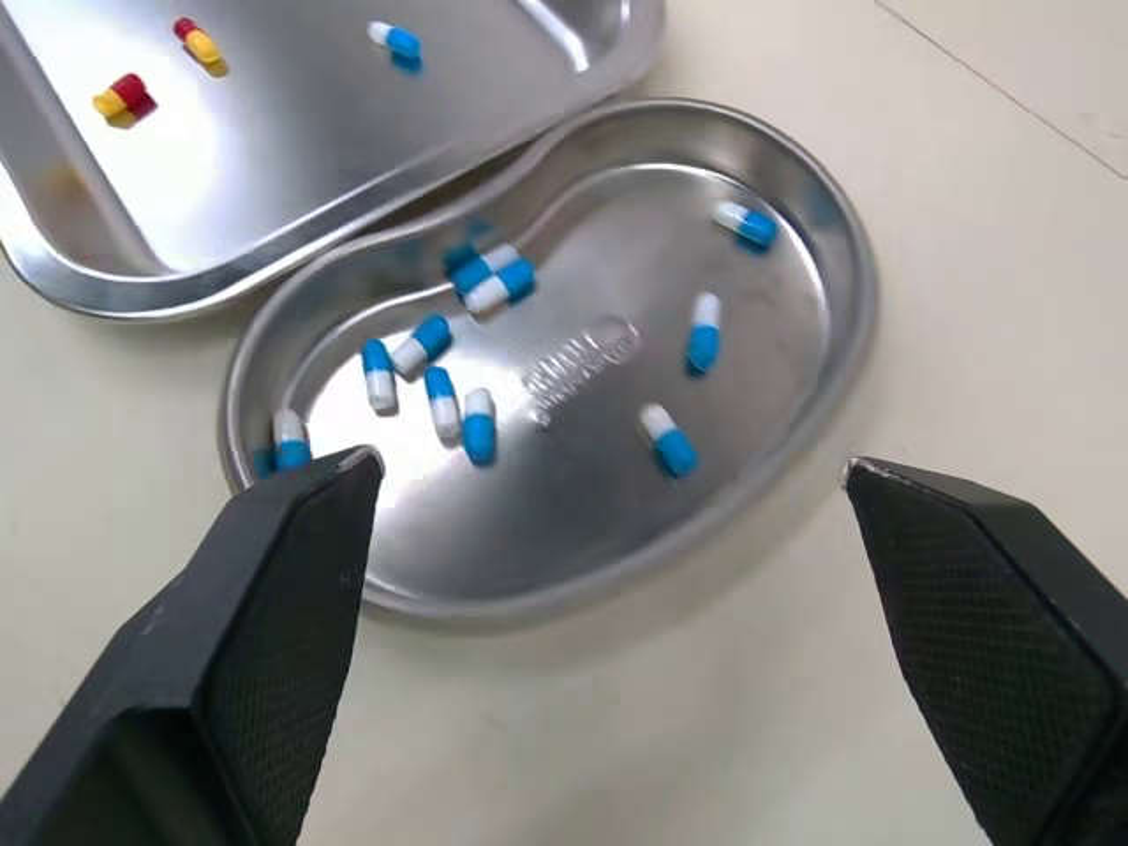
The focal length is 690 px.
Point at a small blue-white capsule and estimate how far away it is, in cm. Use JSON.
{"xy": [429, 342], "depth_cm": 19.0}
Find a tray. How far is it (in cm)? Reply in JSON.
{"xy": [608, 201], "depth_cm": 21.2}
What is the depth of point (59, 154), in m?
0.213
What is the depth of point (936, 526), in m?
0.079
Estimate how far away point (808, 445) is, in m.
0.162
